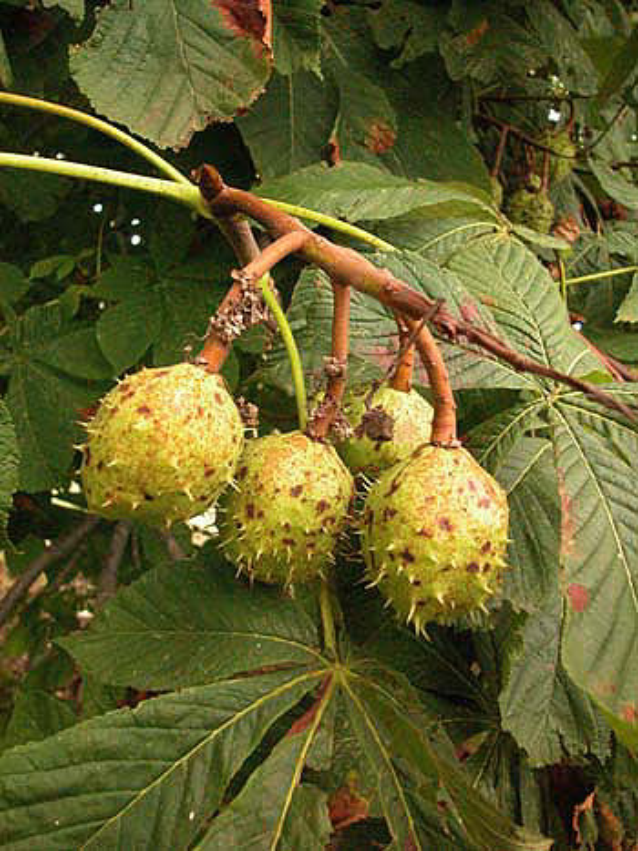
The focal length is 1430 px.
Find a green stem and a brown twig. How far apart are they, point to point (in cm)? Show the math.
Green stem: pixel (288, 348), depth ≈ 45.6 cm
Brown twig: pixel (334, 365), depth ≈ 44.4 cm
Difference in the image plane ≈ 1.5 cm
Depth difference = 45.6 - 44.4 = 1.2 cm
Straight-line distance = √(difference in the image plane² + depth difference²) = √(1.5² + 1.2²) = 1.9 cm
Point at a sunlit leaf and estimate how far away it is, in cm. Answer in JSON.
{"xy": [192, 629], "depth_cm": 48.2}
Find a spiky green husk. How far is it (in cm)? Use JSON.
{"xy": [436, 536], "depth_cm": 41.6}
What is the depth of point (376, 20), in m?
0.612
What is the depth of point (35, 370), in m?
0.638
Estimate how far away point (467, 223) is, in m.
0.581
